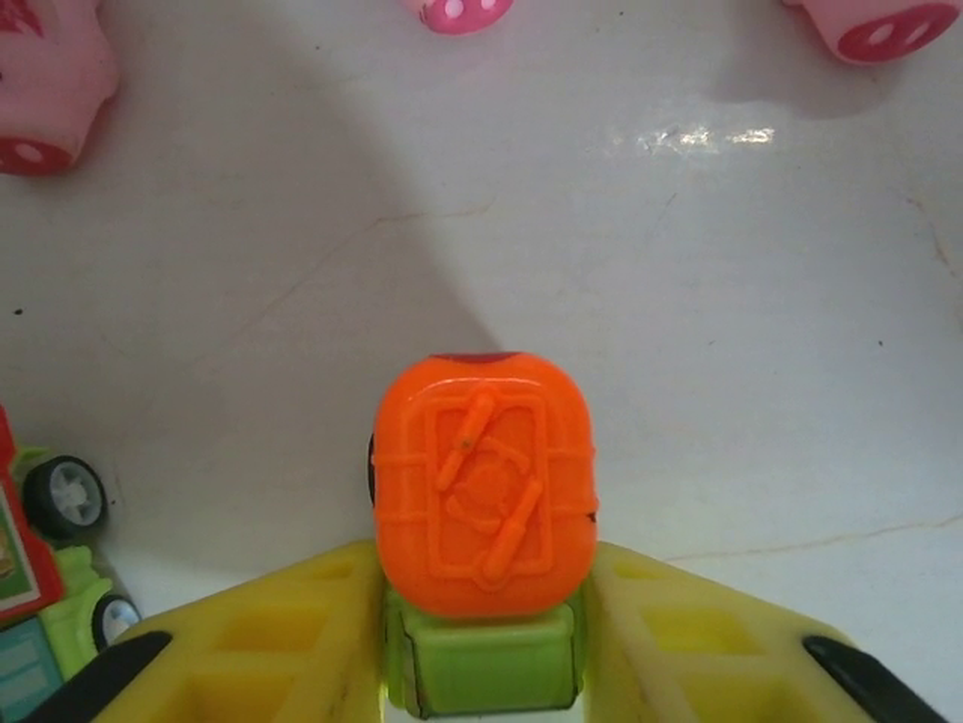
in this photo, which way does the orange-topped blocky toy @ (486,503) have to slide to end up at the pink-topped toy @ (57,67): right or left? Return JSON.
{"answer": "left"}
When the pink-topped toy @ (57,67) is moved to the orange-topped blocky toy @ (486,503), is the motion up or down in the image? Return JSON.
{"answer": "down"}
Would the orange-topped blocky toy @ (486,503) turn out too wide for fingers spreading to 5.4 cm? Return JSON.
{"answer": false}
